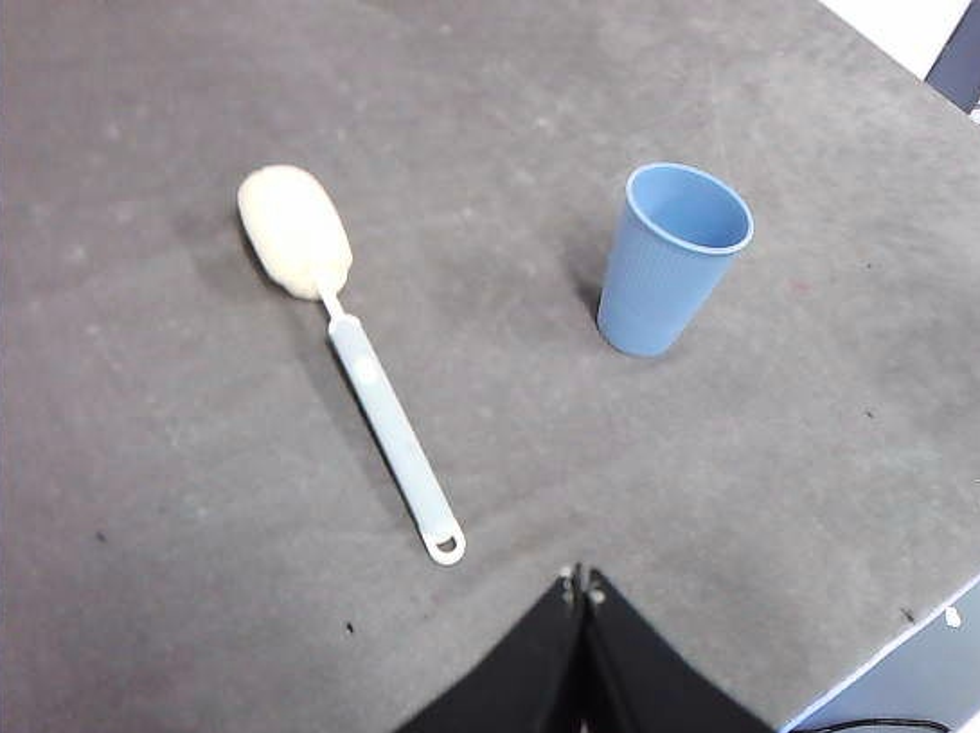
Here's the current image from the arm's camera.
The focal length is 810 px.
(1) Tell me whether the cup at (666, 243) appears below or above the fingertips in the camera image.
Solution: The cup at (666, 243) appears above the fingertips in the camera image.
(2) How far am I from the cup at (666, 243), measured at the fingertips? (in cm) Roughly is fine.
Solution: I estimate 38 cm.
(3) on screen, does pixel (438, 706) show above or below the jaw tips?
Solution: Pixel (438, 706) appears below the jaw tips in the picture.
